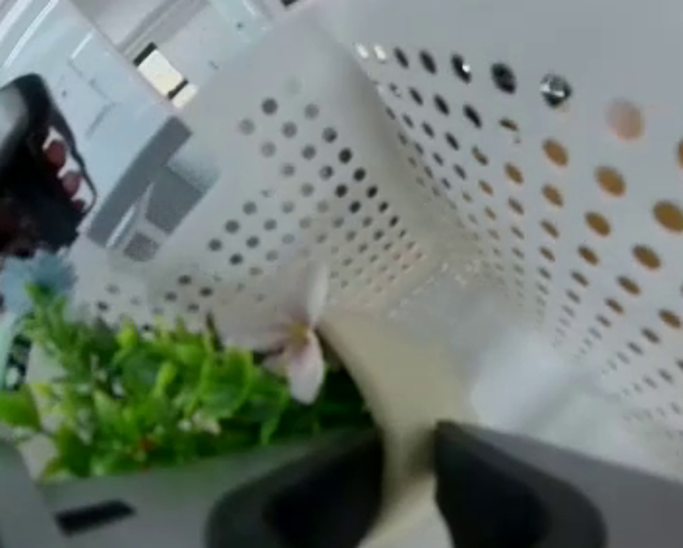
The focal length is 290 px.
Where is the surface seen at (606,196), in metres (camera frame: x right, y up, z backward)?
(0.065, 0.021, -0.053)

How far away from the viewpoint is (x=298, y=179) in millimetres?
153

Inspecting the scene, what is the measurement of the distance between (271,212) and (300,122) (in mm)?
49

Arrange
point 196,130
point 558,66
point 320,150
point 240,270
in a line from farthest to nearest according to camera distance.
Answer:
point 240,270 > point 320,150 > point 196,130 > point 558,66

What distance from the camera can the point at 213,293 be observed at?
0.557 ft

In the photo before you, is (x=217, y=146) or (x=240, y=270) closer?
(x=217, y=146)

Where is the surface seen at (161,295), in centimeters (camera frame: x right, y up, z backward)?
(-10.3, -1.1, -16.0)

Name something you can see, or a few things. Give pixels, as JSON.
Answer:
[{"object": "flowers", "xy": [140, 378]}]

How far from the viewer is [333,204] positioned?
16.7cm

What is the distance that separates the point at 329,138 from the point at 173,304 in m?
0.128

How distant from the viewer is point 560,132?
55 millimetres

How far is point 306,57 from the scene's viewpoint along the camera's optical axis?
0.118 metres

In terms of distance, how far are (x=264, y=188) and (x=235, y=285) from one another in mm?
59

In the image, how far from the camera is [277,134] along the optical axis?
137 millimetres

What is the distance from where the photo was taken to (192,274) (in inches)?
6.33

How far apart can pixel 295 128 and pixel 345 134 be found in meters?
0.026

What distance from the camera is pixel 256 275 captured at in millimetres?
174
